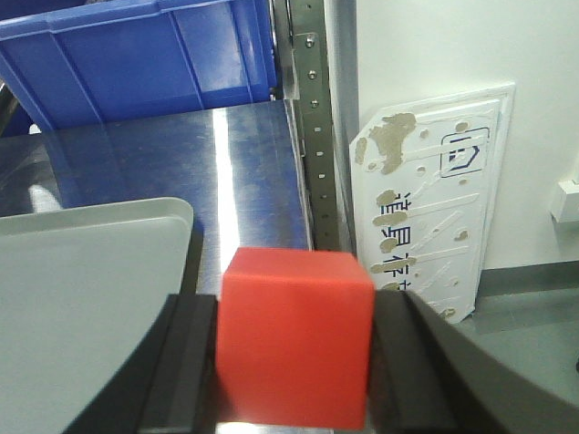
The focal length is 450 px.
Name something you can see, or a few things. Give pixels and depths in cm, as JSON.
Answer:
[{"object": "red block", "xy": [294, 354], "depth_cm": 9.5}, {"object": "white panel", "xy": [436, 217], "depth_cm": 99.3}]

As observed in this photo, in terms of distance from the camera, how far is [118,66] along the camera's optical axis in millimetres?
550

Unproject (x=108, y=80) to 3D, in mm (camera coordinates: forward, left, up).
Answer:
(563, 228, 172)

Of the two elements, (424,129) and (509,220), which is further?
(509,220)

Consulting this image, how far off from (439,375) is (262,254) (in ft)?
0.159

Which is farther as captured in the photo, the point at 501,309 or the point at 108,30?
the point at 501,309

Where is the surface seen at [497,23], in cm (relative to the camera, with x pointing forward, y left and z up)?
(75.8, -35.3, 33.0)

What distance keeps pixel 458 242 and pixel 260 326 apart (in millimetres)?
1040

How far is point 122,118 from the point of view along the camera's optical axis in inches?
23.91

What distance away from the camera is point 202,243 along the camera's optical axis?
0.392m

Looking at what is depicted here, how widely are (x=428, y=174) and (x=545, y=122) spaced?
24.8 centimetres

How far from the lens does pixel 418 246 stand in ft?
3.414

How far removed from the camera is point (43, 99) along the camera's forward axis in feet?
1.886

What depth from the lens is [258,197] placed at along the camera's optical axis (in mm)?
430

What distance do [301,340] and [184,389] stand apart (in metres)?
0.026

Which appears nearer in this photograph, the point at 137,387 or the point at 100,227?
the point at 137,387

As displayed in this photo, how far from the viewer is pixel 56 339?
336mm

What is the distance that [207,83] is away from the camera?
0.584 metres
